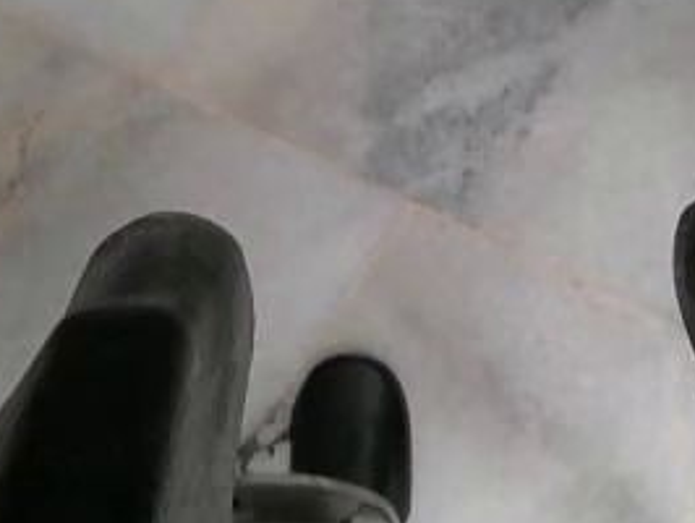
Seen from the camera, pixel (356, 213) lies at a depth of 65.9 cm.
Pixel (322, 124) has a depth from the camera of 66.0 cm.
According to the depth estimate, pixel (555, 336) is 65.5 cm from the camera.
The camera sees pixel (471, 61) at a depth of 65.8 cm.
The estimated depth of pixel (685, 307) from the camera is 10.2 cm.
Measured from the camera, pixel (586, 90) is 65.7 cm away.
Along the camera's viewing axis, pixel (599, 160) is 65.6 cm out.
